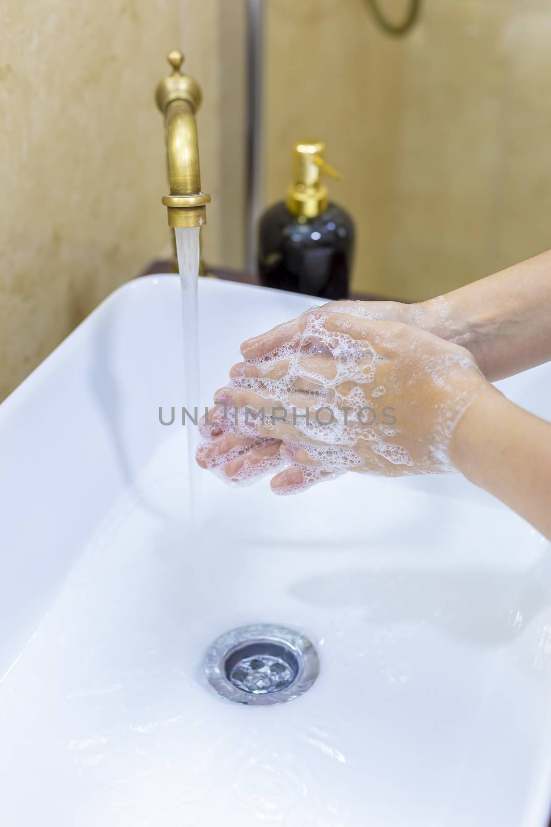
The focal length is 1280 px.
Who is nearer to the camera, pixel (427, 594) or the black soap dispenser bottle? Use a full sentence. Looking at pixel (427, 594) and the black soap dispenser bottle, the camera sits closer to pixel (427, 594).
From this vantage point, how far off is the chrome drain strainer, in centimetres? No need to be exact. Use a full sentence. Relative to the camera, the chrome drain strainer sits at a depth of 93 centimeters.
How far is the brass faucet from me, looking through this camera, in centimetres? No need to be exact. Use a full sentence. From the lens, the brass faucet is about 91 centimeters away.
What distance is pixel (174, 6) from the camera at, in centimetres? No need to be exact. Tell me briefly. The distance from the camera to pixel (174, 6) is 121 centimeters.
Quick one: depth of pixel (309, 457), in centimetres? No need to be exact. Tell me briefly. Pixel (309, 457) lies at roughly 95 centimeters from the camera.
How far away from the viewer does pixel (60, 244) sit, in centimetres? No need to be exact. Use a full sentence. The distance between the camera and pixel (60, 244) comes out to 109 centimeters.
Give me the direct distance from the black soap dispenser bottle at (307, 232) to pixel (427, 594). (in centimetres) No need to be exact. Use a full sentence. The distance of the black soap dispenser bottle at (307, 232) from pixel (427, 594) is about 35 centimeters.
Work out how far pixel (60, 244) is from the chrome drain strainer at (262, 664). (in centimetres) No need to be exact. Use a full sentence. The vector from pixel (60, 244) to the chrome drain strainer at (262, 664) has a length of 40 centimeters.
